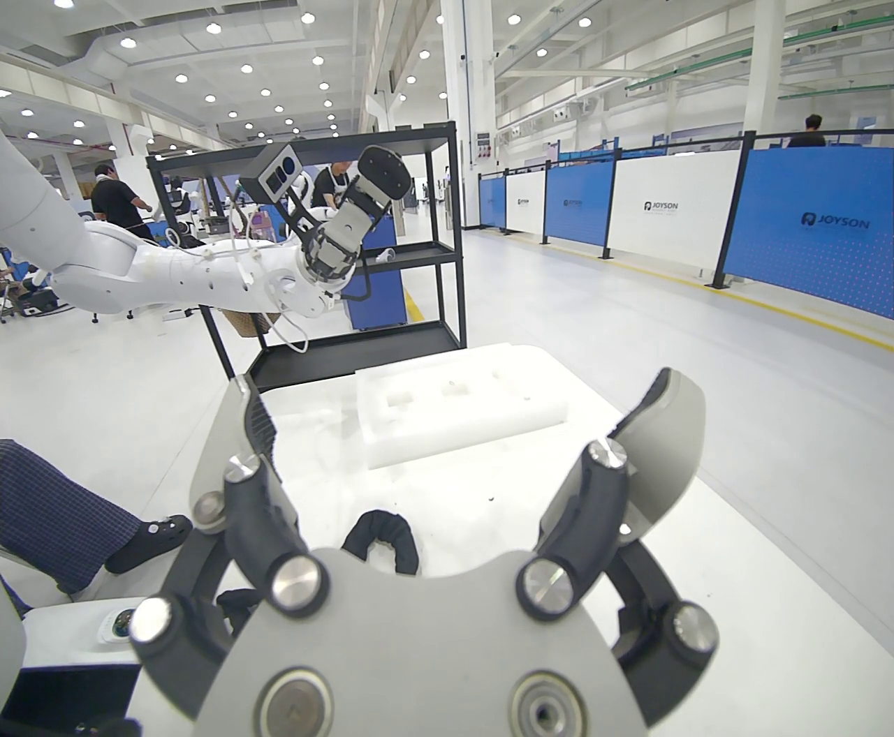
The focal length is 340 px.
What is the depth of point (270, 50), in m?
4.206
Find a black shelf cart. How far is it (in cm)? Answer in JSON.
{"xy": [330, 356], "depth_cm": 110.3}
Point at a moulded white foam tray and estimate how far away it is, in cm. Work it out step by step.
Location: (455, 400)
Edges: (360, 420), (548, 381)
Size in the image = √((548 − 360)² + (420 − 381)²) = 192 px
Actual size ≈ 29.3 cm
Depth = focal length × actual size ÷ size in the image = 340 × 29.3 ÷ 192 = 51.9 cm
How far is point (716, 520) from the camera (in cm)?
33.0
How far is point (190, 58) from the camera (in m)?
3.972
